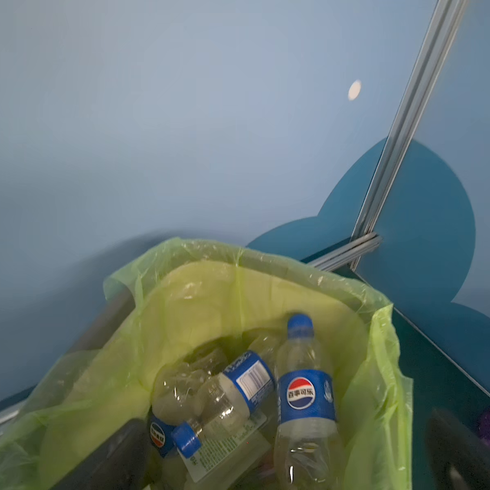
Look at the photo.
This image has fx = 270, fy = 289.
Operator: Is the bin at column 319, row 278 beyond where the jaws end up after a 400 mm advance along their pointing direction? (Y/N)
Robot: N
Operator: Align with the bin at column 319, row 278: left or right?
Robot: right
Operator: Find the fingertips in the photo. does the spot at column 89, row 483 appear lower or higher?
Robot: lower
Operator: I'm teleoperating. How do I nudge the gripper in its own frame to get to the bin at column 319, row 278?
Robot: right by 38 mm / down by 51 mm / forward by 173 mm
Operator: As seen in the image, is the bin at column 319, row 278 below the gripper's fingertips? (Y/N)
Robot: N
